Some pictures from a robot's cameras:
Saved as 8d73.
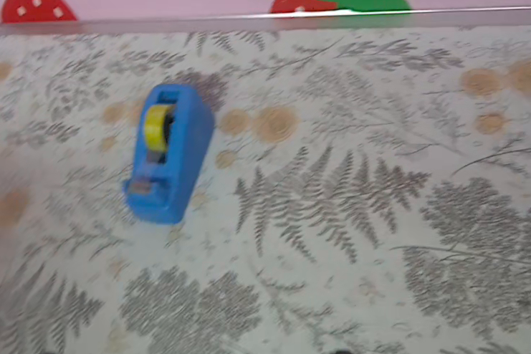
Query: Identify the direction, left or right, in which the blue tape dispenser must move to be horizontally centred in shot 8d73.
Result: Right.
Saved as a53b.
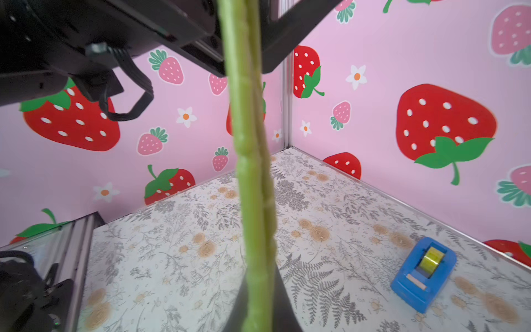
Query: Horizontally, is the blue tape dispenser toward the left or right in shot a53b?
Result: Right.
